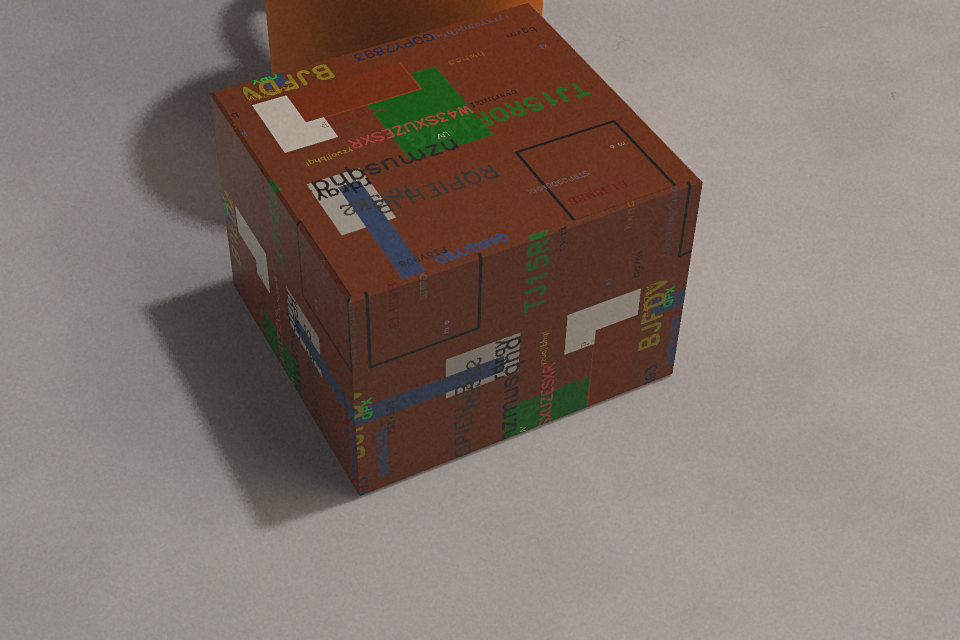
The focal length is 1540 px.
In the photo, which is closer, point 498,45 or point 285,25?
point 498,45

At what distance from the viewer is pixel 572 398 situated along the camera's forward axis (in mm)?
354

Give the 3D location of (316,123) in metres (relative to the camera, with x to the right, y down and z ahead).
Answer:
(-0.036, -0.043, 0.336)

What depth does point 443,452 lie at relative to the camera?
1.126 feet

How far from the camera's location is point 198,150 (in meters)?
0.425

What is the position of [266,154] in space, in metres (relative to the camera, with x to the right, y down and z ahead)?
(-0.045, -0.035, 0.328)

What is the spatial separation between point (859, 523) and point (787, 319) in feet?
0.209

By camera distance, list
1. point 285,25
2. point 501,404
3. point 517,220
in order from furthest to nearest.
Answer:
point 285,25, point 501,404, point 517,220

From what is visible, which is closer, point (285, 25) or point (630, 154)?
point (630, 154)

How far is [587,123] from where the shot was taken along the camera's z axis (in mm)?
337

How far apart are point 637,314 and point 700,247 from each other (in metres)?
0.062

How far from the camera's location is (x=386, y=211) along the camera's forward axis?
31.5 centimetres

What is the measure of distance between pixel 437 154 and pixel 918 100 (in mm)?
183

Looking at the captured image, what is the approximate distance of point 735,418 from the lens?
358 mm

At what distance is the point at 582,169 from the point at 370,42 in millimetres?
76

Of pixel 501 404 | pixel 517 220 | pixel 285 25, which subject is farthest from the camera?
pixel 285 25

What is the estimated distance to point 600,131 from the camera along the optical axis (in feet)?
1.101

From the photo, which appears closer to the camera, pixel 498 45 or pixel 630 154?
pixel 630 154

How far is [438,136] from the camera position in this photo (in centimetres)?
33.3

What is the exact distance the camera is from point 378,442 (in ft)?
1.082

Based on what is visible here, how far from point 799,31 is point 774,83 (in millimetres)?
29

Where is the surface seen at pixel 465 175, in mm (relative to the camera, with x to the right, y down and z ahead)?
(-3, -30, 324)

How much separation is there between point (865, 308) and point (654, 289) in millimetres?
73
